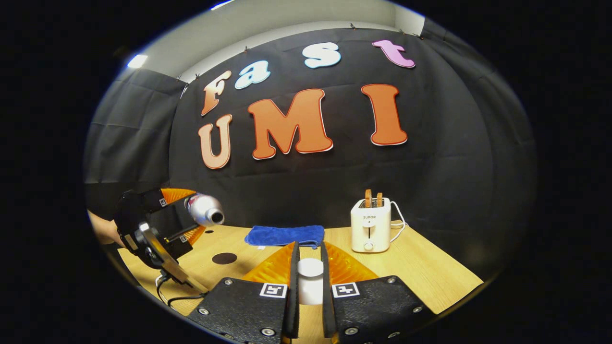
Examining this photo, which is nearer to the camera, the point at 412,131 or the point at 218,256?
the point at 218,256

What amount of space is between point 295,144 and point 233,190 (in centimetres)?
41.5

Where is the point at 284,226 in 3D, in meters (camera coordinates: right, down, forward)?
(-0.105, 0.297, 0.690)

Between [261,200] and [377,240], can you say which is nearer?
[377,240]

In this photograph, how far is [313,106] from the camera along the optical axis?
1.958 ft

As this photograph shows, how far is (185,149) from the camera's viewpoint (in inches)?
31.99

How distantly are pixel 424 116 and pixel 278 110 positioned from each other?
648 mm

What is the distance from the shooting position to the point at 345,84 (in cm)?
55.5

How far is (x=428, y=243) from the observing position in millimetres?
327

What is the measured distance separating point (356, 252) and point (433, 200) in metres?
0.427

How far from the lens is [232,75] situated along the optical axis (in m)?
0.728

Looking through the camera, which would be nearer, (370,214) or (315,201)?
(370,214)

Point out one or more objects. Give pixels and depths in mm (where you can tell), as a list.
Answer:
- dark coaster [224, 258]: 417 mm
- water bottle [204, 210]
- blue cloth [285, 236]: 593 mm
- white teacup lid [311, 267]: 98 mm

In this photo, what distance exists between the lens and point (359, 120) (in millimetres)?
557

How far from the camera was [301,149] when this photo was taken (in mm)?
627

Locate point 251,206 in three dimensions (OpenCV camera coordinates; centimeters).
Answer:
(-27.2, 19.2, 71.5)

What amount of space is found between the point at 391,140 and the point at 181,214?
1280 mm

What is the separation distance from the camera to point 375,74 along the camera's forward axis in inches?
19.92
